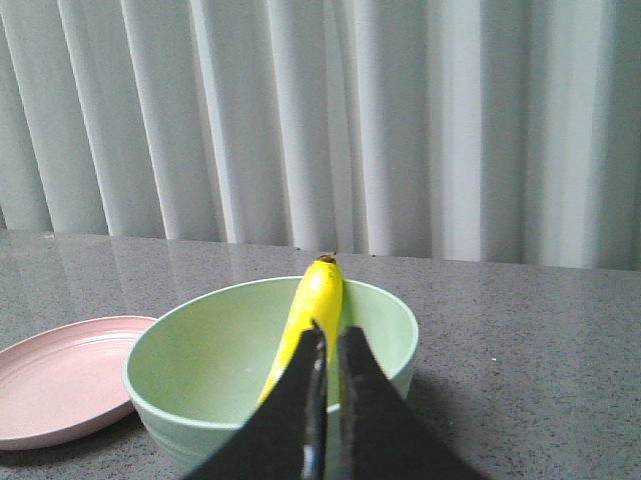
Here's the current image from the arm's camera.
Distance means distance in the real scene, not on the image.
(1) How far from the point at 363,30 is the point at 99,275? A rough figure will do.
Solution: Around 536 millimeters
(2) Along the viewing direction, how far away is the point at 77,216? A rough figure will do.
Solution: Around 1023 millimeters
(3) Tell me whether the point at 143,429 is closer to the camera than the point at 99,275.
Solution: Yes
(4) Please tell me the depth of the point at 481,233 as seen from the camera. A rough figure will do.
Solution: Around 683 millimeters
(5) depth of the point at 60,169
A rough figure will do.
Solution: Around 991 millimeters
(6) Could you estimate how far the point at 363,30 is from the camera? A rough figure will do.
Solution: Around 655 millimeters
